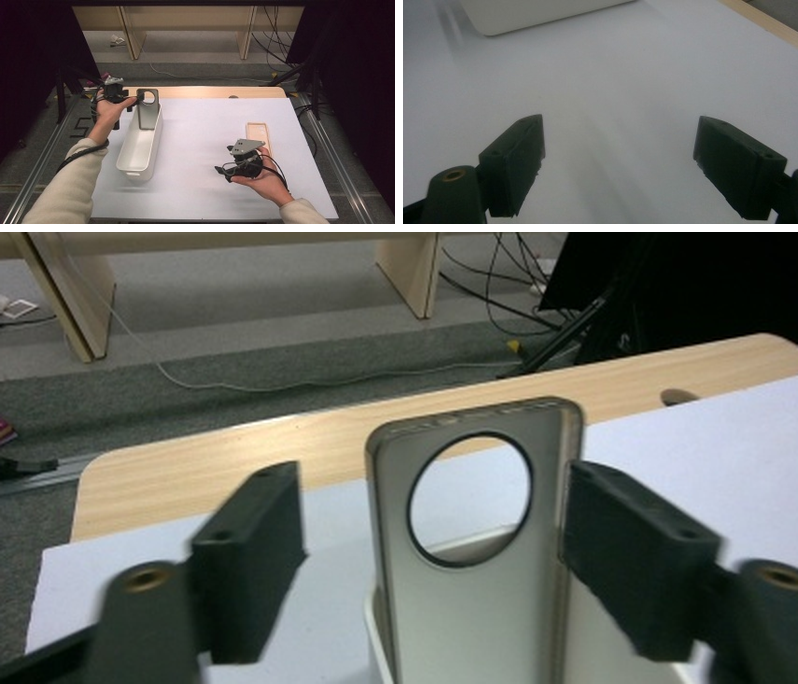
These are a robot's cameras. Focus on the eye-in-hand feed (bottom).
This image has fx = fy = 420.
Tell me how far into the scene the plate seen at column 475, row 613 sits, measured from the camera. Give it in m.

I'd estimate 0.168 m.

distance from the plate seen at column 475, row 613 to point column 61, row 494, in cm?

Somewhere around 125.6 cm.

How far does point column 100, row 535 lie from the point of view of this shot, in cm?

It's roughly 28.1 cm from the lens.

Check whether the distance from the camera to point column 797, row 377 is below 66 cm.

yes

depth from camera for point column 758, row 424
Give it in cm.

That's 38.2 cm.

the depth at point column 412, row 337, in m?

1.631 m.

